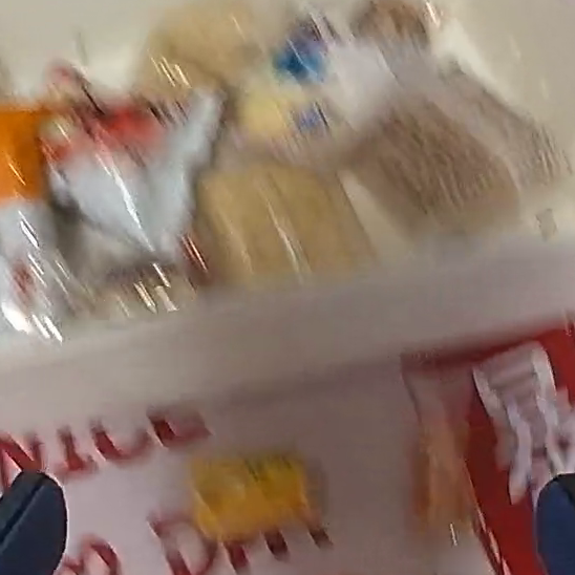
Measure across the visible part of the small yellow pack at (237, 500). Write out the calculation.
Actual size ≈ 4.6 cm
Endpoints: (186, 504), (315, 496)
Apparent size = √((315 - 186)² + (504 - 496)²) = 129 px
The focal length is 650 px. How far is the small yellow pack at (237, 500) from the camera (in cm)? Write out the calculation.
Distance from the camera = focal length × actual size / apparent size = 650 × 4.6 / 129 = 23.2 cm
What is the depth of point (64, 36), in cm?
33.9
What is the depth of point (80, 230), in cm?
25.9
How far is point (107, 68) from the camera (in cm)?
35.8
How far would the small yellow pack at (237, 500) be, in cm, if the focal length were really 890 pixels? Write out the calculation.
Distance from the camera = focal length × actual size / apparent size = 890 × 4.6 / 129 = 31.7 cm
